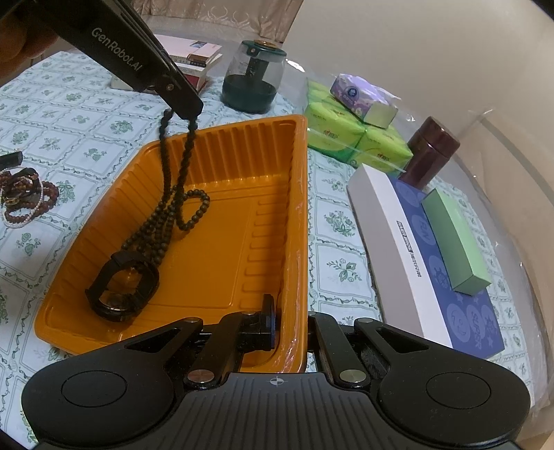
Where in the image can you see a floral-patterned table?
(69, 114)

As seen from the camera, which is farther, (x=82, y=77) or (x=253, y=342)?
(x=82, y=77)

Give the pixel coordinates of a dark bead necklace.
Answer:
(173, 208)

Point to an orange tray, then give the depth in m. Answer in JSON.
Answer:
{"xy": [301, 215], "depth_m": 0.141}

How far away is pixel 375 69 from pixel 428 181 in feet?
2.946

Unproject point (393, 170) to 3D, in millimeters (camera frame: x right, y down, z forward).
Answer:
(258, -153, 518)

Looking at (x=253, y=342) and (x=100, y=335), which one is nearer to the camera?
(x=253, y=342)

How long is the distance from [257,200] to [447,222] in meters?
0.317

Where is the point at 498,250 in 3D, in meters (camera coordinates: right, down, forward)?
(0.799, 0.039, 0.676)

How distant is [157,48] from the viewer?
110mm

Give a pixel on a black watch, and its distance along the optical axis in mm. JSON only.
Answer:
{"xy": [121, 287], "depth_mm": 203}

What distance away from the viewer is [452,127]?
1.223 metres

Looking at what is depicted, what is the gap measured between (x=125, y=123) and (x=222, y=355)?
1.477 ft

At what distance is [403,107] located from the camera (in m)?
1.200

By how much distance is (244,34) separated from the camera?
1.322 meters

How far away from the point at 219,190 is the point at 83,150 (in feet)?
0.782

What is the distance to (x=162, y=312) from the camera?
0.192m

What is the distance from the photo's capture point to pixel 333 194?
16.25 inches

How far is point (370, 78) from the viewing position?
1.107 metres

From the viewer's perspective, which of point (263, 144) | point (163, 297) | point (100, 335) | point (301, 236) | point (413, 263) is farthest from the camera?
point (413, 263)

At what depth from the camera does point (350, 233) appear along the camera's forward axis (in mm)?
377
